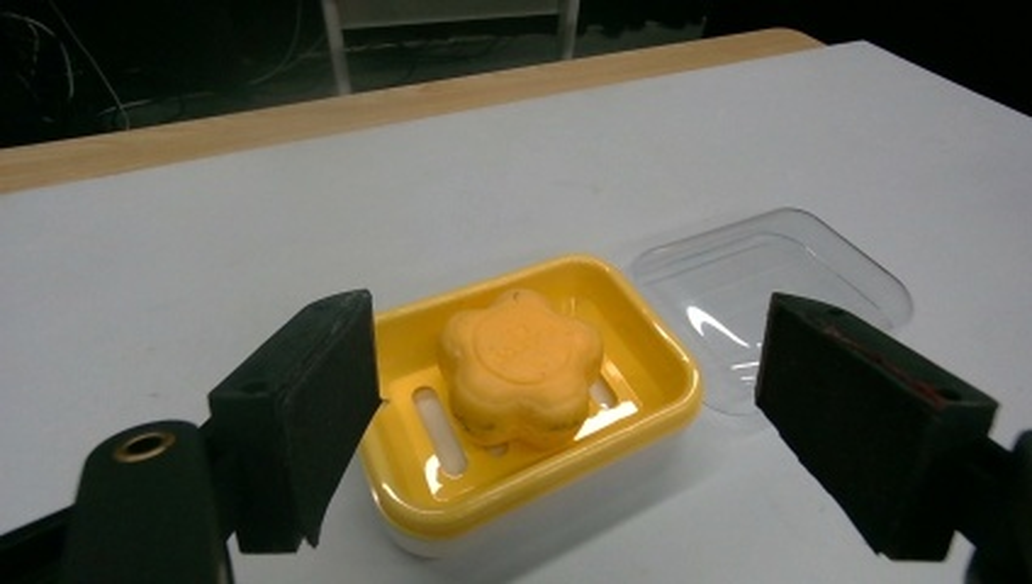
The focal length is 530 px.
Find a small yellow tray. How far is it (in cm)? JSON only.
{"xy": [653, 383], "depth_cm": 22.2}
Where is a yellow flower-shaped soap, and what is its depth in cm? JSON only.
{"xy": [522, 354], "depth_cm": 19.3}
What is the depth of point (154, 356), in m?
0.236
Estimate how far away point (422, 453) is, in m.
0.204
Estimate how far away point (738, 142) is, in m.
0.398
